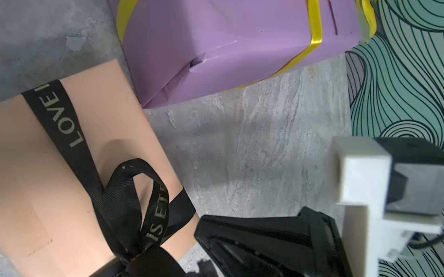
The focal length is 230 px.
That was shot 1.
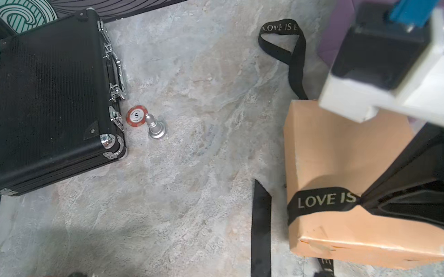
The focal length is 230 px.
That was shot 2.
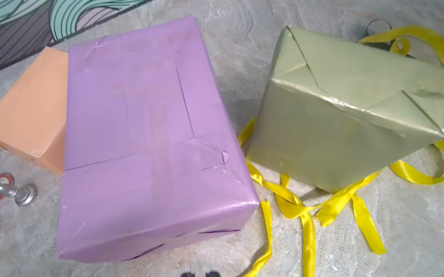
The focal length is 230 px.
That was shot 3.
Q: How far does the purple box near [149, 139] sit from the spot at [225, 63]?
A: 26.9 centimetres
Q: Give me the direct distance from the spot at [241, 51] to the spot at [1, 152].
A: 45.5 centimetres
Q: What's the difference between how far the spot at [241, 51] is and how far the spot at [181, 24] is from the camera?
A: 16.4 centimetres
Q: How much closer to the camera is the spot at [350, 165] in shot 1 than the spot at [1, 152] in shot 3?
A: 22.4 centimetres
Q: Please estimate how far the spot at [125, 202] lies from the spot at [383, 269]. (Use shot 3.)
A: 31.0 centimetres
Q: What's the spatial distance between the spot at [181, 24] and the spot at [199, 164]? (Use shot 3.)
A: 17.9 centimetres
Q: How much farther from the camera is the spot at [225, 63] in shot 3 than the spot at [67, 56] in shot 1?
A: 22.8 centimetres
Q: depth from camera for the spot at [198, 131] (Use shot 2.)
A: 37.2 centimetres
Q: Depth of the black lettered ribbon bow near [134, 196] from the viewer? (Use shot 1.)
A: 17.3 centimetres
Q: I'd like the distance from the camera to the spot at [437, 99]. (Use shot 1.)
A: 52.6 centimetres
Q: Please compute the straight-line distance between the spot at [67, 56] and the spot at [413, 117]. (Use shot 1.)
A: 66.5 centimetres
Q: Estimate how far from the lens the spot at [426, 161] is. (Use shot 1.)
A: 11.6 centimetres
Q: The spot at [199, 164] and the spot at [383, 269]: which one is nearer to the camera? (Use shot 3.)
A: The spot at [199, 164]
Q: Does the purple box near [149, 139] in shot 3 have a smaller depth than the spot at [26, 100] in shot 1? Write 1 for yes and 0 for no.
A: 0
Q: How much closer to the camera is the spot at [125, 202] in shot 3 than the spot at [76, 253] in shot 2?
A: 11.7 centimetres
